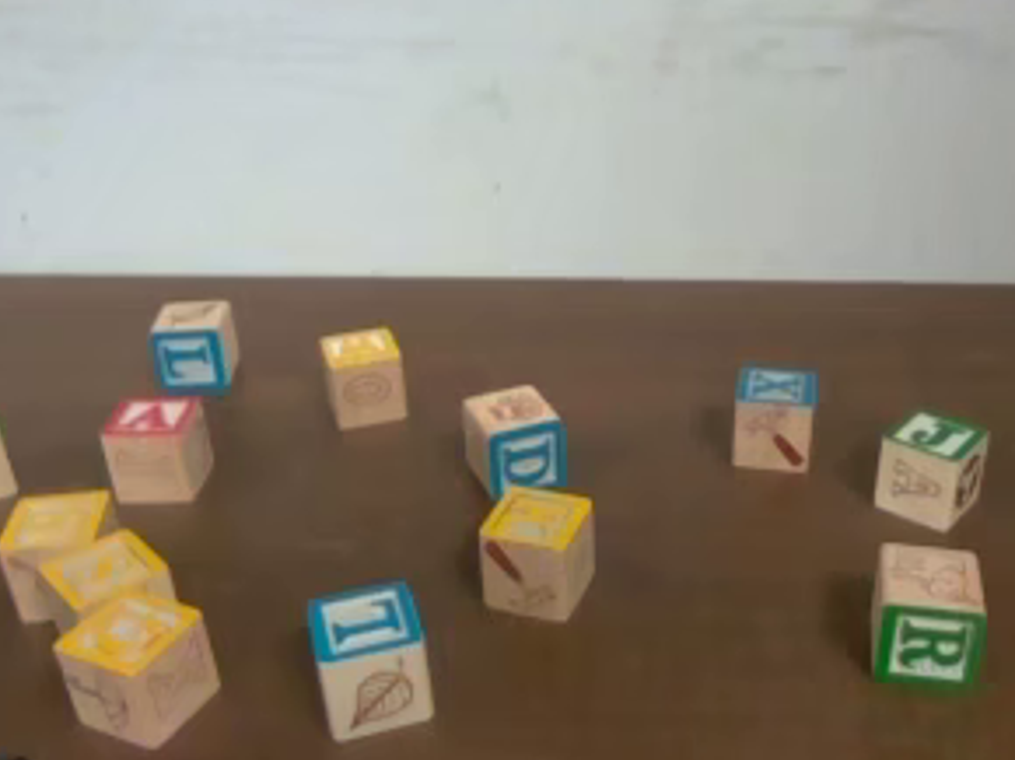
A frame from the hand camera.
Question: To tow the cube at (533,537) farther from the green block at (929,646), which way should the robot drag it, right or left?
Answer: left

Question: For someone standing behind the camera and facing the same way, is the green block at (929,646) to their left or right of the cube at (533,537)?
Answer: right

